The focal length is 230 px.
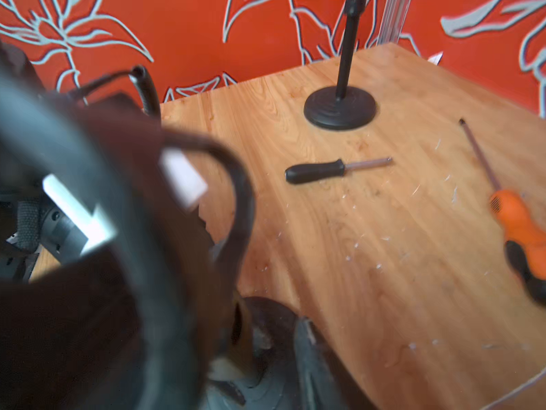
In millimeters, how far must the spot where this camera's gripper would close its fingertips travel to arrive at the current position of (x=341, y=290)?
158

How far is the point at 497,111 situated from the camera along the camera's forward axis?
38.5 centimetres

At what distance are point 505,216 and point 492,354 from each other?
4.91 inches

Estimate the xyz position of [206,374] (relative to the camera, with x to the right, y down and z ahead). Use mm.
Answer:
(-18, 42, 61)

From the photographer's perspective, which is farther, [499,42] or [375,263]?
[499,42]

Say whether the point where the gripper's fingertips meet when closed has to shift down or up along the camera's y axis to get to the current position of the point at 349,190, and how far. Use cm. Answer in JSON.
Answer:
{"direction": "up", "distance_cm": 6.7}

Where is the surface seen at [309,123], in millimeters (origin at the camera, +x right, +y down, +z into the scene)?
(60, -131, 403)

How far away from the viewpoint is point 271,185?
321mm

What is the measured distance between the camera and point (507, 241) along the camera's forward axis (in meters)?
0.239

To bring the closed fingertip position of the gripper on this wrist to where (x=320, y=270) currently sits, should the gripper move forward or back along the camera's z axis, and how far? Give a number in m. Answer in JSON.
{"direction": "forward", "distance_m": 0.150}

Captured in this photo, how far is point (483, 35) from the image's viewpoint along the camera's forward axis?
1.433ft

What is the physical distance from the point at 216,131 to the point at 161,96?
23.7 cm

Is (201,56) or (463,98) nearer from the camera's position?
(463,98)

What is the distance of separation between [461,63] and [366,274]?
1.559ft

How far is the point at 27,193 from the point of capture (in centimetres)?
11.8

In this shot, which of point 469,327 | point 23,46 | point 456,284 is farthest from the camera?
point 23,46

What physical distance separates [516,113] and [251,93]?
0.425m

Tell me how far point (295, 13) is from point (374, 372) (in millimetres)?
606

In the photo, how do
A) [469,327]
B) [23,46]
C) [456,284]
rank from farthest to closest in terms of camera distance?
1. [23,46]
2. [456,284]
3. [469,327]

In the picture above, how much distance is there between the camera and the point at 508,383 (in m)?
0.191

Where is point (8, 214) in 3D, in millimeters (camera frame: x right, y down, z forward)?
(-161, 5, 121)

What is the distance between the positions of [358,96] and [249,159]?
21.2 cm

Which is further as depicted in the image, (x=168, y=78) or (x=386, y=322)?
(x=168, y=78)

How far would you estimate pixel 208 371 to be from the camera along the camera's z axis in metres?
0.062

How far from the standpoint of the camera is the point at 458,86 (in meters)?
0.436

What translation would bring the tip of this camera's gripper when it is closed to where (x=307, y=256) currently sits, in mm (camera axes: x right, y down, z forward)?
(47, 3, 158)

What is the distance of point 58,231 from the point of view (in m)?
0.125
